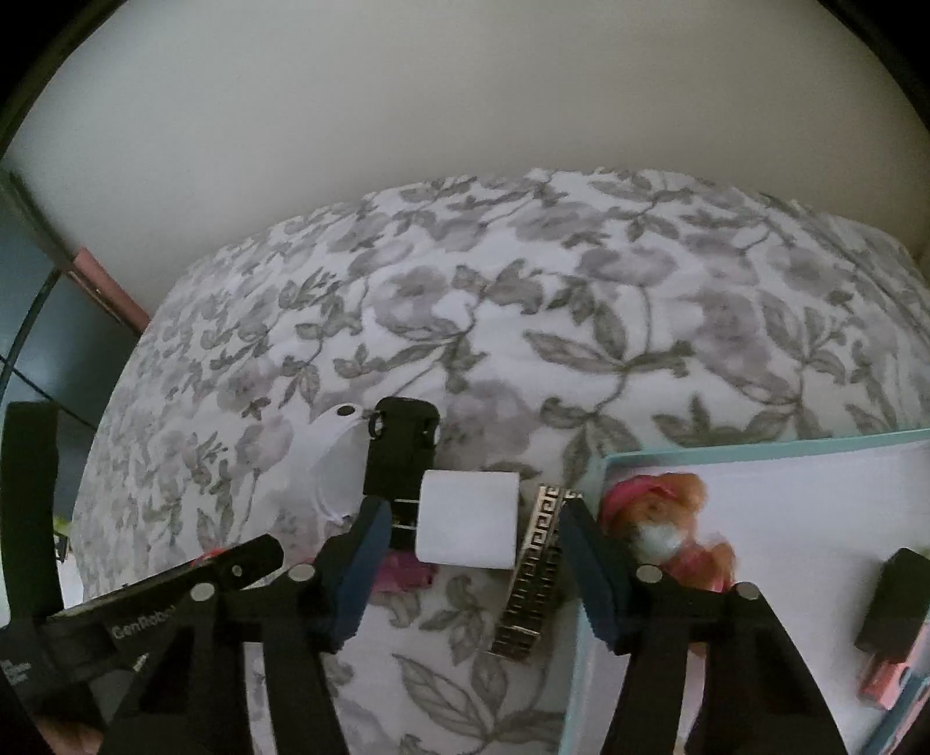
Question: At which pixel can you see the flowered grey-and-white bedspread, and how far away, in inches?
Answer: (581, 325), 7.7 inches

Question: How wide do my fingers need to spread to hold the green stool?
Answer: Green stool not found

